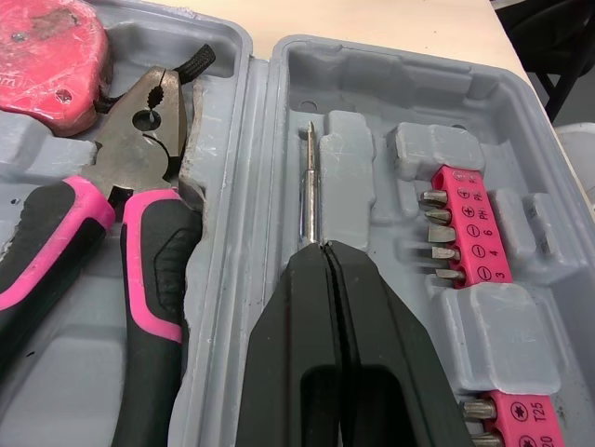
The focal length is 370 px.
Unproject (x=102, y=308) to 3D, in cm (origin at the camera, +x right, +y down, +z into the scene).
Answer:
(-5.2, 2.3, 10.0)

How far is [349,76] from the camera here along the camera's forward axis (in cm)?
15.2

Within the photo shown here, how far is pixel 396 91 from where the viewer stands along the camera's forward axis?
155mm

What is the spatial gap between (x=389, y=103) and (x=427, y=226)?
0.063m

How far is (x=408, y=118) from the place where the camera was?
158 millimetres

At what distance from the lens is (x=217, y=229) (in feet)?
0.342

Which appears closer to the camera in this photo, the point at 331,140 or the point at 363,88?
the point at 331,140

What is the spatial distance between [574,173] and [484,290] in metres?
0.083

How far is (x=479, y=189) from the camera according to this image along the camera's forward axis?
5.06 inches

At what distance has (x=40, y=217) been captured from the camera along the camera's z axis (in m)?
0.096

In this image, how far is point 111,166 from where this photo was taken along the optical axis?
0.110 m

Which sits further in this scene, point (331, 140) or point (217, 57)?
point (217, 57)

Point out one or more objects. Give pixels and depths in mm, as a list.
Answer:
- thin shaft (311,186): 116 mm

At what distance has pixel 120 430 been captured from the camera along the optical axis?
8.1cm

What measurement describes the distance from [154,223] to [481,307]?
0.096 meters

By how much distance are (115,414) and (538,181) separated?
0.510 feet

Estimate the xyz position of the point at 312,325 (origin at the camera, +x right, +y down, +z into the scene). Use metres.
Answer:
(0.003, 0.018, 0.065)

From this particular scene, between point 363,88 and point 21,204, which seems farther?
point 363,88
